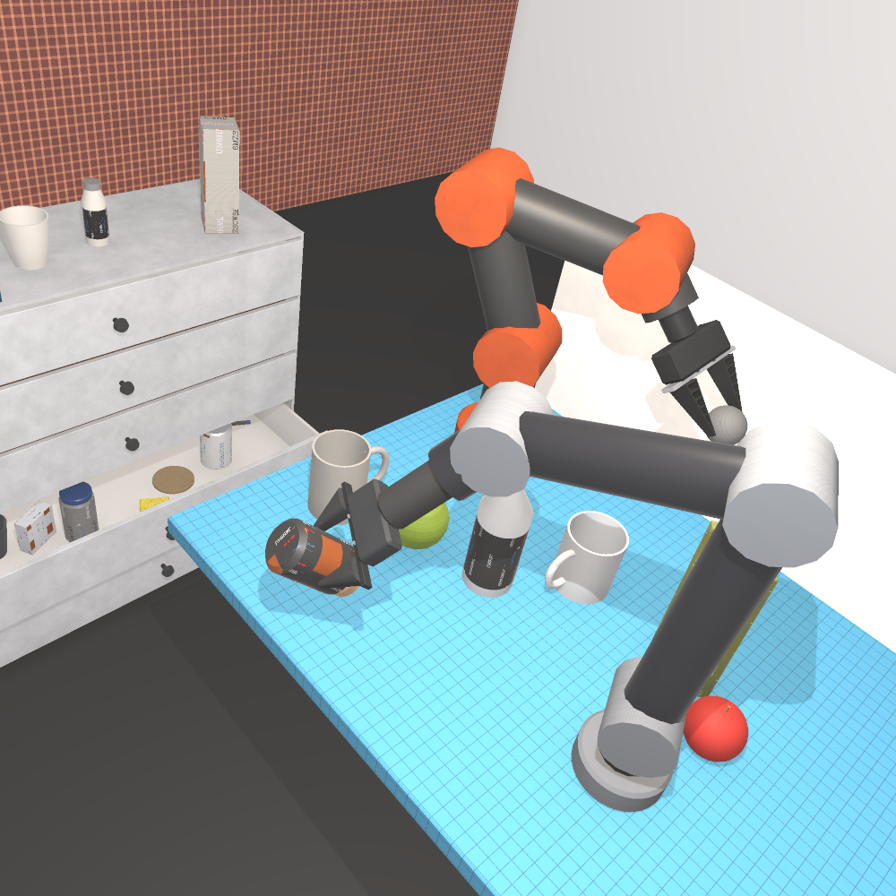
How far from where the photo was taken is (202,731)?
1661mm

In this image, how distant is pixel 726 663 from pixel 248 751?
103.9cm

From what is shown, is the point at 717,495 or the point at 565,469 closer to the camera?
the point at 717,495

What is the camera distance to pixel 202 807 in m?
1.546

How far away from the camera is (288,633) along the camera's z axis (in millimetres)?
988

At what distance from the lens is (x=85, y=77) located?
2.657 meters

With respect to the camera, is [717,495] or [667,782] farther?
[667,782]

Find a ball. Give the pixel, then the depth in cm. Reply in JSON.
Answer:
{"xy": [728, 425], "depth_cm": 112.9}

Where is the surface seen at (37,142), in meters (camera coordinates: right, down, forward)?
(-1.296, -0.965, 2.659)

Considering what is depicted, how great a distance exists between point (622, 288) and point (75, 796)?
1302 mm

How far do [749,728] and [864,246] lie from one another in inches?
106.56

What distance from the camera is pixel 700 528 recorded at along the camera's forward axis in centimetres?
125.2

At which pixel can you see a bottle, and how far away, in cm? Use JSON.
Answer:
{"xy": [496, 543], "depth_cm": 101.9}

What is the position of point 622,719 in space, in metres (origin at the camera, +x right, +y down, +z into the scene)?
(0.169, 0.262, 0.816)

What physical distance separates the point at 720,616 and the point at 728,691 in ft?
1.204

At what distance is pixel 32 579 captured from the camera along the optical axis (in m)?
1.576

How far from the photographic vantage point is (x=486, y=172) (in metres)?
1.052

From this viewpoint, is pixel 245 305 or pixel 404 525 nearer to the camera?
pixel 404 525

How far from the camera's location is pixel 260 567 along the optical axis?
3.470 feet
